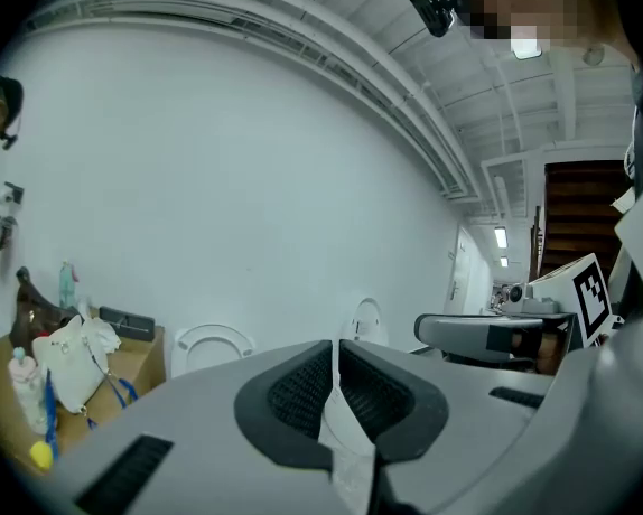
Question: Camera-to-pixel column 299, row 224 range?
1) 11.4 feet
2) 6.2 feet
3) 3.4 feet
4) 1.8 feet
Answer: 3) 3.4 feet

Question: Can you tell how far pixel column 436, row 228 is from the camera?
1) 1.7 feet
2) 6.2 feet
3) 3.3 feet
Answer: 2) 6.2 feet

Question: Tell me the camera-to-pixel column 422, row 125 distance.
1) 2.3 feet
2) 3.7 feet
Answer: 2) 3.7 feet

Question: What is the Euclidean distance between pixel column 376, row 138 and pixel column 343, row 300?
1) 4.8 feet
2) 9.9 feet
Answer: 1) 4.8 feet

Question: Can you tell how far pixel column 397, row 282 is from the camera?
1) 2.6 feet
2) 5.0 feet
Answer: 2) 5.0 feet

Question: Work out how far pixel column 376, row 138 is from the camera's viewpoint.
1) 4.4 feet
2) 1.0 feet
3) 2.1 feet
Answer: 1) 4.4 feet

